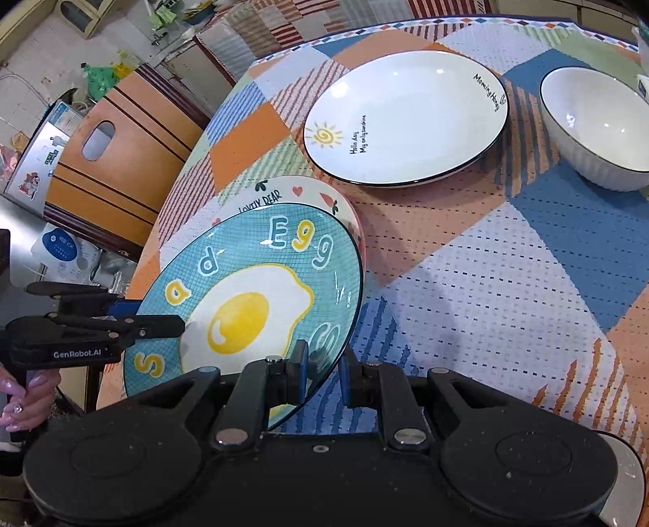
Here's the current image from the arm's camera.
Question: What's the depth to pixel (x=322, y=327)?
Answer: About 167 mm from the camera.

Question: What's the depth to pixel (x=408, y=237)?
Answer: About 227 mm from the camera.

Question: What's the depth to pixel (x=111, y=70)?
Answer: About 1433 mm from the camera.

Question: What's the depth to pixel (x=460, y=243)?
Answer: About 205 mm from the camera.

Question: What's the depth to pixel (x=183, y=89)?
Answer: About 1532 mm from the camera.

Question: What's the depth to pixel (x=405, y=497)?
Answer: About 41 mm from the camera.

